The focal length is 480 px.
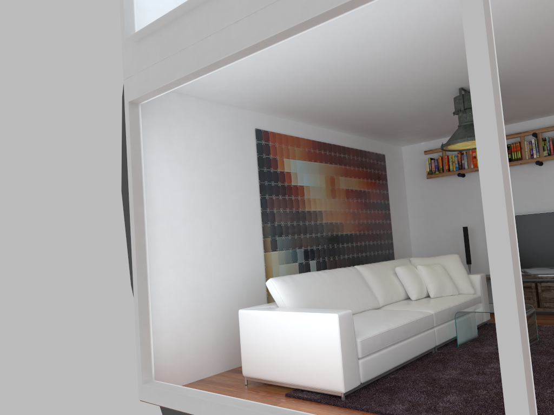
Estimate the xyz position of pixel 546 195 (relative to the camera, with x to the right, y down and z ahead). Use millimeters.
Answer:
(3491, -151, 6210)

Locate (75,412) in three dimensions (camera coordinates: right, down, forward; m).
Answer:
(-1.85, 1.89, 4.41)

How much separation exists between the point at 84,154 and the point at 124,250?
1.15 m

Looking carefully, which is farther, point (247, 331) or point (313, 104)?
point (313, 104)

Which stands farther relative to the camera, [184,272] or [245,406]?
[184,272]

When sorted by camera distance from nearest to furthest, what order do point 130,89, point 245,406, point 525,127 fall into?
1. point 245,406
2. point 130,89
3. point 525,127

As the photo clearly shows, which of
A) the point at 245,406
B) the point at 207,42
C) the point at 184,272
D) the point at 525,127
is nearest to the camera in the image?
the point at 245,406

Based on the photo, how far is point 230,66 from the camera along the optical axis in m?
3.73

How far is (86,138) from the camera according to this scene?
5.24 m

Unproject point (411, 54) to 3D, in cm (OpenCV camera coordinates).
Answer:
(106, -120, 377)

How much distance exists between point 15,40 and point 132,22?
1581 mm

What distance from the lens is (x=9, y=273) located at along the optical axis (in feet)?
14.3

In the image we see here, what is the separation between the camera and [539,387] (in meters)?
3.21

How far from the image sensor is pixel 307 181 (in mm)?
5547

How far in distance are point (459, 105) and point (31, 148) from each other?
424cm

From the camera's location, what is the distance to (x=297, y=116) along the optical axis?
5.34 metres

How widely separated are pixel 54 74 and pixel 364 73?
3160 millimetres

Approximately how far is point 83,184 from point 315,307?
2917 mm

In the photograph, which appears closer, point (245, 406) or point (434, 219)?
point (245, 406)

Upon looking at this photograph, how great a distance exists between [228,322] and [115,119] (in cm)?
275

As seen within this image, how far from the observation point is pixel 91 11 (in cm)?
513

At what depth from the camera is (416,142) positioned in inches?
288

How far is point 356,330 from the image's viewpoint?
363 cm
